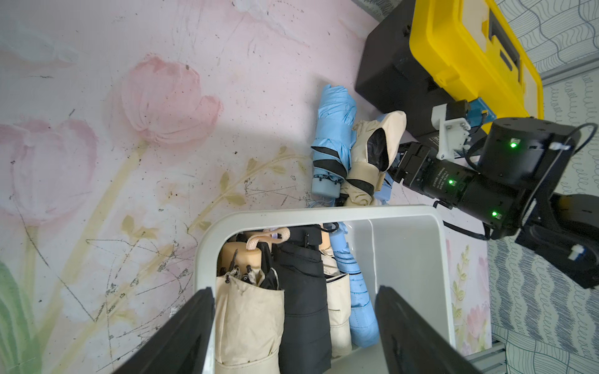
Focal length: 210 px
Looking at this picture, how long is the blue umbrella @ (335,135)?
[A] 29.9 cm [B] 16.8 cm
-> B
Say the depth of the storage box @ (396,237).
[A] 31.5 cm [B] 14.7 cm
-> A
